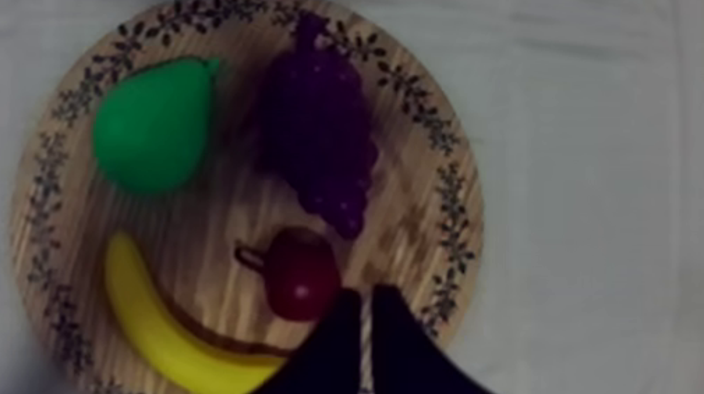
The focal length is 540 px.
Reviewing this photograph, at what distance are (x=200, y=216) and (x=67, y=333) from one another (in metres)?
0.114

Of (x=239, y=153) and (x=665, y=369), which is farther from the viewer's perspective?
(x=665, y=369)

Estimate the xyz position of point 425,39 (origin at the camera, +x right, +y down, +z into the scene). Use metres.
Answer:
(0.048, -0.105, 0.347)

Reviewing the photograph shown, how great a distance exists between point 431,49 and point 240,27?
12.7 cm

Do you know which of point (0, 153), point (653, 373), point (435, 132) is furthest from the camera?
point (653, 373)

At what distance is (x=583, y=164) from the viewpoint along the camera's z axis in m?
0.393

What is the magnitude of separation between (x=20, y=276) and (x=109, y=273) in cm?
6.2

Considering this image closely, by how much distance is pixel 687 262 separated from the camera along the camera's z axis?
441mm

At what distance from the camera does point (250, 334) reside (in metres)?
0.336

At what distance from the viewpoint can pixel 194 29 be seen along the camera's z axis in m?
0.302

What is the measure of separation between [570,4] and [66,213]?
0.383 metres

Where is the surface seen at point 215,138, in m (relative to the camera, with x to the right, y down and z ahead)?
(-0.082, -0.035, 0.318)

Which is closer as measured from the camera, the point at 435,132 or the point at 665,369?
the point at 435,132

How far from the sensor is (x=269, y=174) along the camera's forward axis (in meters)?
0.329

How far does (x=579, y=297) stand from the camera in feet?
1.337

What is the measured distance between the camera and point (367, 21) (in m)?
0.329

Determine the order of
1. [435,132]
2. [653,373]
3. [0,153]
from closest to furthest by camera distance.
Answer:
[0,153] → [435,132] → [653,373]

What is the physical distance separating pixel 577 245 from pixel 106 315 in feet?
1.129

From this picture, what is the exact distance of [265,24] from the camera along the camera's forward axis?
31.4 centimetres

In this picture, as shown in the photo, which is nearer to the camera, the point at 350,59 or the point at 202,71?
the point at 202,71

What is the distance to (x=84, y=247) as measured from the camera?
0.296 meters

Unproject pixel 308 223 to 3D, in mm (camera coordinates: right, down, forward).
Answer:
(-27, 17, 338)

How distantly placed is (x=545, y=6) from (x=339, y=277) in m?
0.248
